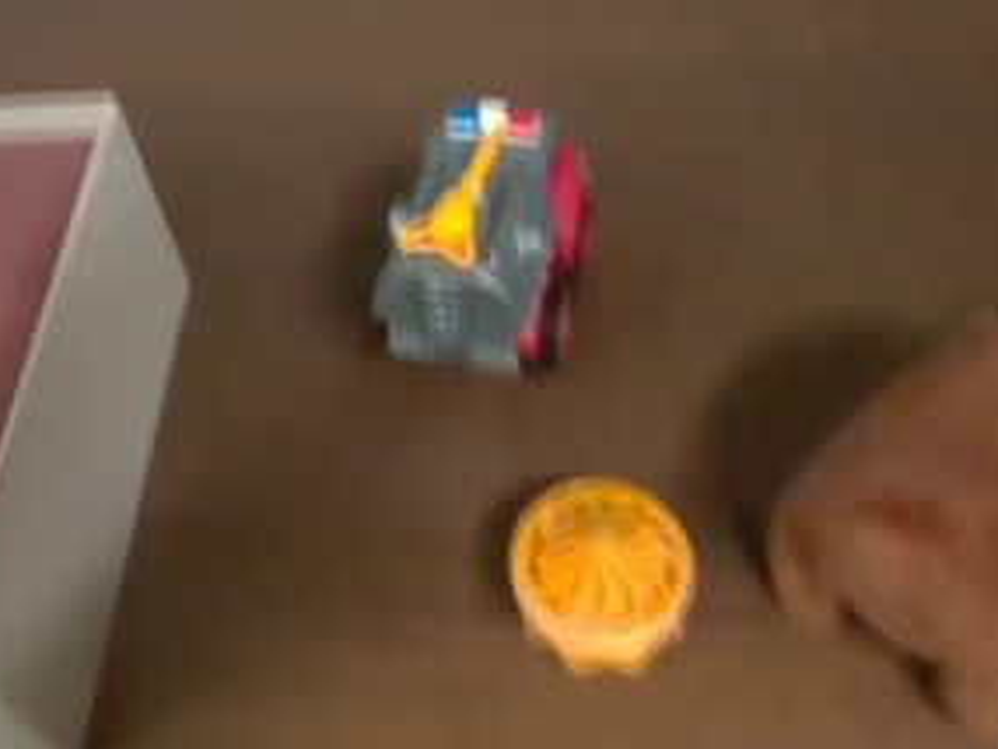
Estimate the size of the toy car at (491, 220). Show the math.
Actual size ≈ 8.7 cm
Edges: (462, 363), (515, 110)
Size in the image = √((515 − 462)² + (363 − 110)²) = 258 px
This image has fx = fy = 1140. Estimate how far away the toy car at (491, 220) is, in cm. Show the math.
Distance = focal length × actual size ÷ size in the image = 1140 × 8.7 ÷ 258 = 38.4 cm
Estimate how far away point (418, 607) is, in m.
0.352
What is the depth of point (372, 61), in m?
0.524
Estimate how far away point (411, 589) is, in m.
0.357
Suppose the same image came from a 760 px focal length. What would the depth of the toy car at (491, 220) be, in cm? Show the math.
Distance = focal length × actual size ÷ size in the image = 760 × 8.7 ÷ 258 = 25.6 cm
